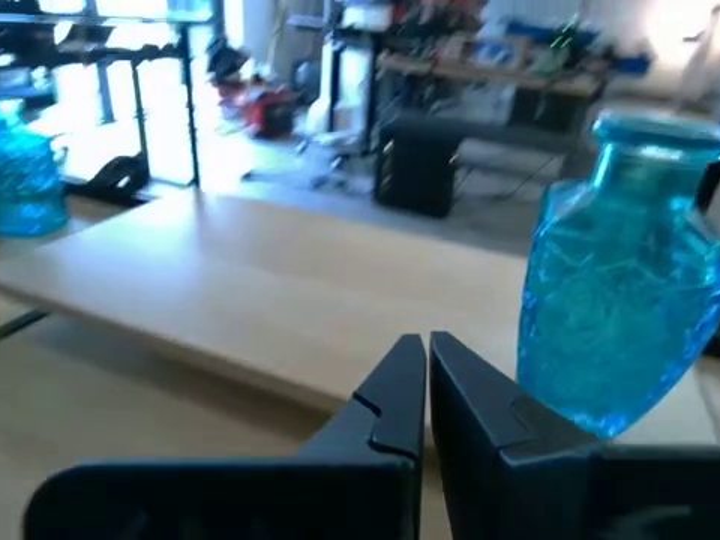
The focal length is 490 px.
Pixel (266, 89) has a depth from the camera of four hundred fifty-six centimetres.
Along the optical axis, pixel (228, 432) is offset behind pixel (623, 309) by nine centimetres.
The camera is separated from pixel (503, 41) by three hundred thirty-nine centimetres.
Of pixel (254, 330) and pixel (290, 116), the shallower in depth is pixel (254, 330).
